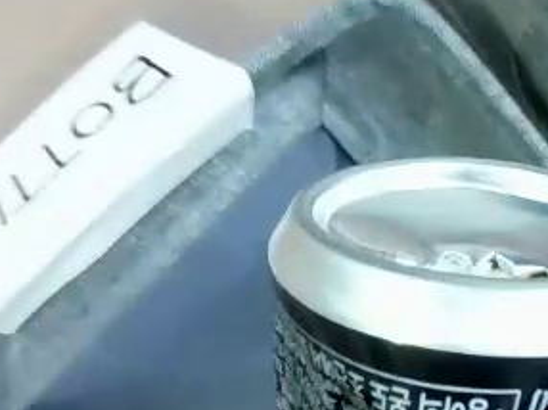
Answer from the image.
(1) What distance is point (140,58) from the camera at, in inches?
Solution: Roughly 11.3 inches
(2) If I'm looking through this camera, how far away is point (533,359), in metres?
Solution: Roughly 0.075 metres
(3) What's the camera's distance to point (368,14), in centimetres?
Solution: Roughly 27.0 centimetres
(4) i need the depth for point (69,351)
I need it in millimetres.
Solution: Roughly 305 millimetres
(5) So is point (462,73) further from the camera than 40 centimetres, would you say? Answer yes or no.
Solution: No
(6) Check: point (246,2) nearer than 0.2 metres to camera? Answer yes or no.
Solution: No
